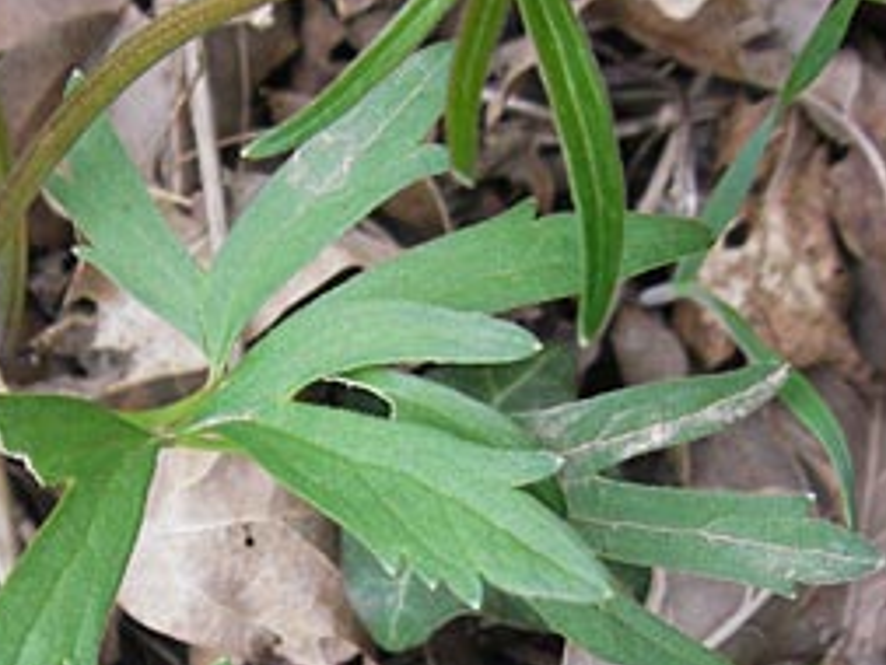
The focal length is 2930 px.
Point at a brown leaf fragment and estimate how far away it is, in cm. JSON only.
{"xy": [782, 271], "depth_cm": 28.6}
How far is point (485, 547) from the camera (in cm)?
23.2
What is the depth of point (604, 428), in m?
0.25
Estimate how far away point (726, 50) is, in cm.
28.8
